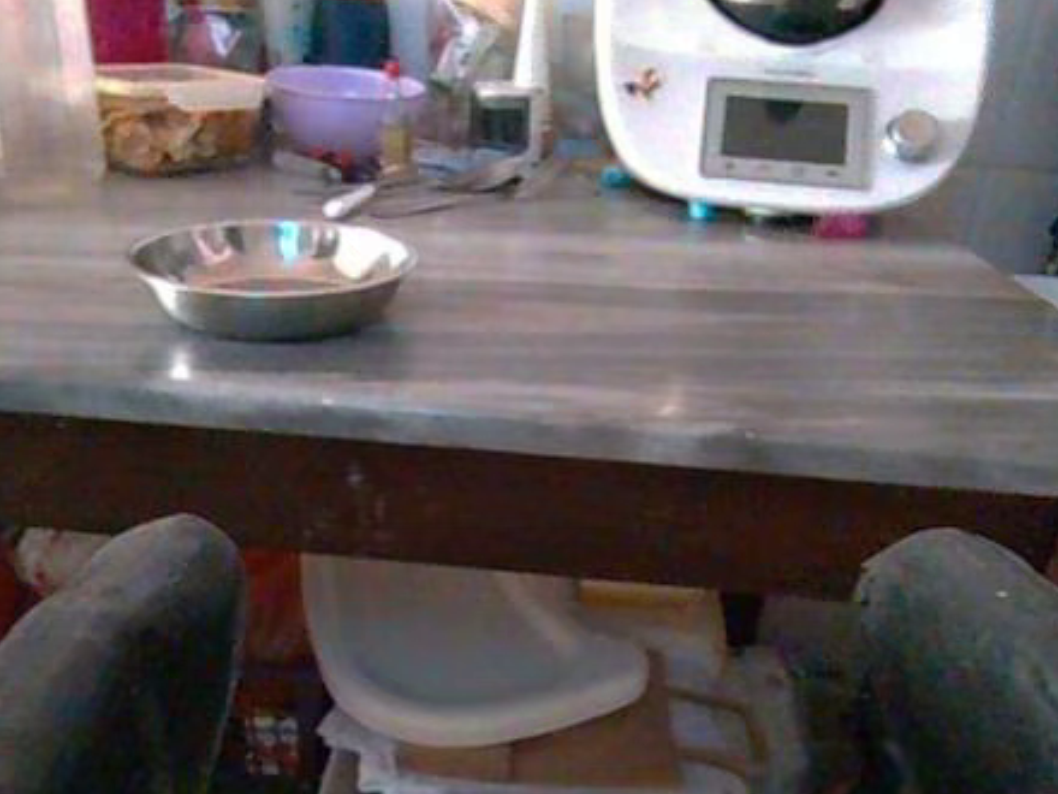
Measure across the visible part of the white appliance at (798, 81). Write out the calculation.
Real size ≈ 28.5 cm
Opposite edges: (595, 81), (984, 81)
Apparent size = 984 − 595 = 389 px
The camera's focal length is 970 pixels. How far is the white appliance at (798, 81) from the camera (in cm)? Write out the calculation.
Depth = focal length × real size ÷ apparent size = 970 × 28.5 ÷ 389 = 71.1 cm
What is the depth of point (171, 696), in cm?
7.9
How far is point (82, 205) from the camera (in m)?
0.676
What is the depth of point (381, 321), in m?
0.483
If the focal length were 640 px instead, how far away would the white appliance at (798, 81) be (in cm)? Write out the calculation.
Depth = focal length × real size ÷ apparent size = 640 × 28.5 ÷ 389 = 46.9 cm
